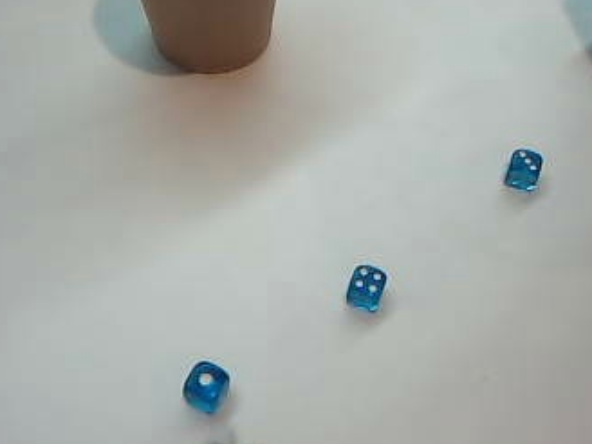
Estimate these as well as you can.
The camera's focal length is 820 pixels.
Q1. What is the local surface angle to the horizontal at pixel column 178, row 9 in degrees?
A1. 82

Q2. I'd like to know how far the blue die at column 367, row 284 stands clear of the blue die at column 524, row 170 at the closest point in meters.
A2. 0.068

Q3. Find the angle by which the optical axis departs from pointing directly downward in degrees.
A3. 32

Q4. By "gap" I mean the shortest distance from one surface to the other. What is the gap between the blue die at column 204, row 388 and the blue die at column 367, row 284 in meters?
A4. 0.048

